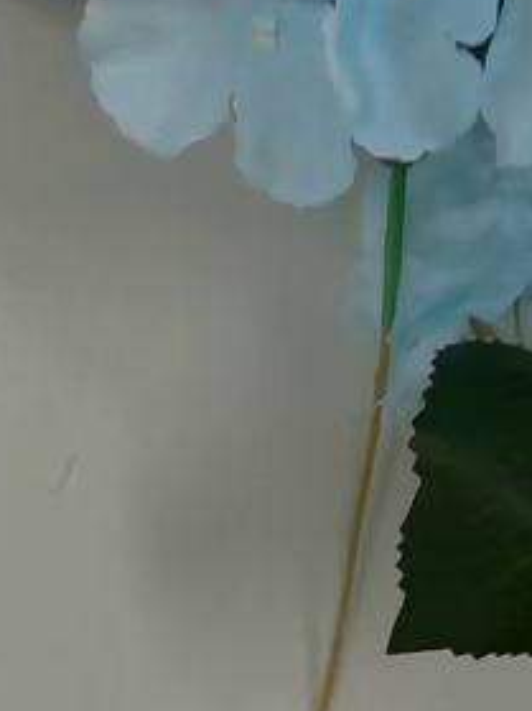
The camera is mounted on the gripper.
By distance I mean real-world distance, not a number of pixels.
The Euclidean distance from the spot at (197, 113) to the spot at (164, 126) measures 7mm.
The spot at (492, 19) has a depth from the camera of 173mm.
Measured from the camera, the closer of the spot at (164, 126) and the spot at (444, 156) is the spot at (164, 126).
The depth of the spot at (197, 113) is 194mm.
